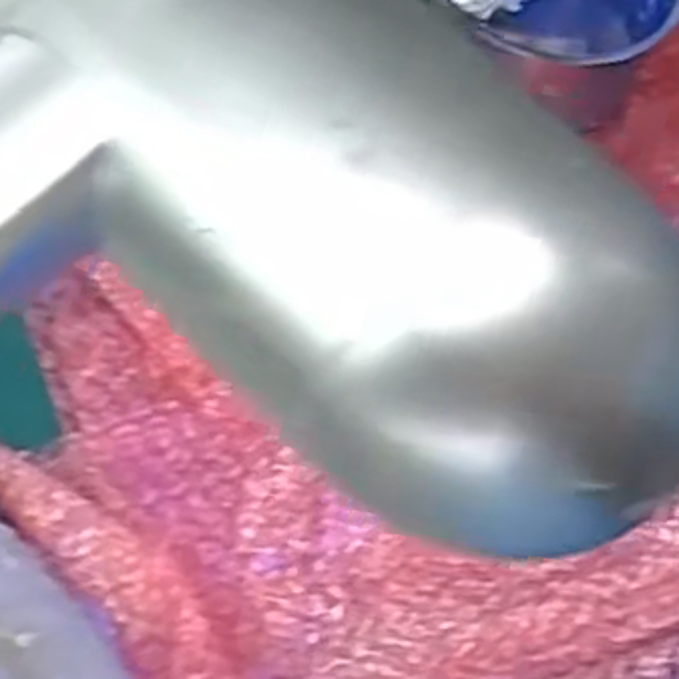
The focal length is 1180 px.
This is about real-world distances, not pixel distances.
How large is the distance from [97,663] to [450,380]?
26.7cm

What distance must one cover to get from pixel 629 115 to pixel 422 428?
1.388 ft

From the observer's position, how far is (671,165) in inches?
22.39

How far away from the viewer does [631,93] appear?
1.938ft

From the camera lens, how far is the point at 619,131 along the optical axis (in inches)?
22.90

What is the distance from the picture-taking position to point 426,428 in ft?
0.670

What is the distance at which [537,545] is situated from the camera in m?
0.207

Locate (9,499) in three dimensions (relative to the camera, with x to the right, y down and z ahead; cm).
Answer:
(-12.8, 6.2, 46.2)

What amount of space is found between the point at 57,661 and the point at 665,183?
349mm

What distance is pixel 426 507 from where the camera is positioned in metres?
0.204

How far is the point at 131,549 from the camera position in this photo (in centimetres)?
45.7

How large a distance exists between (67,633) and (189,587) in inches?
1.99

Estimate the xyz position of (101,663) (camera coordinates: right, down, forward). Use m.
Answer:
(-0.085, 0.115, 0.426)

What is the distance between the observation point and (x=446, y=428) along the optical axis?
0.205m

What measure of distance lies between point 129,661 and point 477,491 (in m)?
0.272

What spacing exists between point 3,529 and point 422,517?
0.280 meters

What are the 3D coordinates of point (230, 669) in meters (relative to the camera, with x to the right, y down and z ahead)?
(-0.041, 0.122, 0.446)

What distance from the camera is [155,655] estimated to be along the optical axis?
0.442 m
